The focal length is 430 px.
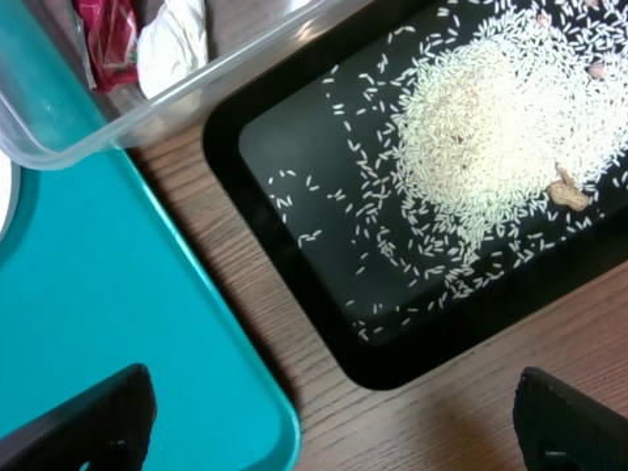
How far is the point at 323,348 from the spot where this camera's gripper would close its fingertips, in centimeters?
19.3

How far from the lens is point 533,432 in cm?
8.5

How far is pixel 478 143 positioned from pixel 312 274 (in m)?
0.129

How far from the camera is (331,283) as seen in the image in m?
0.273

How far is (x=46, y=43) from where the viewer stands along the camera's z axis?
24.8 cm

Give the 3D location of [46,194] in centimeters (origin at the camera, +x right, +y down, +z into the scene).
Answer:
(-16.6, -2.6, 27.0)

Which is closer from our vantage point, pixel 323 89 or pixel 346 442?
pixel 323 89

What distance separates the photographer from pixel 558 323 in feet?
0.895

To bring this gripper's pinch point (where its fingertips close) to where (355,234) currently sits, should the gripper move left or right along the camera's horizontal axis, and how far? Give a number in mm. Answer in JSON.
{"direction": "right", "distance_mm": 22}

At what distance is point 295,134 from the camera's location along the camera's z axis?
256 millimetres

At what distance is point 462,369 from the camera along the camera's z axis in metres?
0.282

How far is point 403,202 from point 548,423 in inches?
7.52

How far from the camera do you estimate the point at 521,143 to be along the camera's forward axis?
24.9cm

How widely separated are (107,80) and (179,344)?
0.166 meters

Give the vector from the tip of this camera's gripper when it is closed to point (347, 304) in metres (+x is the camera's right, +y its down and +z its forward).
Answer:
(0.018, 0.010, 0.180)

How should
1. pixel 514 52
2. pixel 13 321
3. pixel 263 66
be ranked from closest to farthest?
pixel 263 66
pixel 514 52
pixel 13 321

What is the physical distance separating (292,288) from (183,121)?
0.111 metres

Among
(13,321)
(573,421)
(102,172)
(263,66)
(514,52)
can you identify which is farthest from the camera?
(13,321)

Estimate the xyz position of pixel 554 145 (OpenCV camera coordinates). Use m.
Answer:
(0.145, -0.054, 0.249)

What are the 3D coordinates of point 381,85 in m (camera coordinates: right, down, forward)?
(0.040, -0.089, 0.249)

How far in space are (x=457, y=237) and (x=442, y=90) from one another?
0.089 metres

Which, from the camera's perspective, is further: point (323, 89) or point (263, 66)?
point (323, 89)

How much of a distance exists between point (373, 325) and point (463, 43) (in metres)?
0.180

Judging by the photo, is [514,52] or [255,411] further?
[255,411]

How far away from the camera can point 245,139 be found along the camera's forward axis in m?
0.258

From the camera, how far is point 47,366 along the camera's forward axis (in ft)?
0.959

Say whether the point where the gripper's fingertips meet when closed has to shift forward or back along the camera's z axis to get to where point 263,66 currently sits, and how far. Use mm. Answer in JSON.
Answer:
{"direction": "forward", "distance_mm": 103}
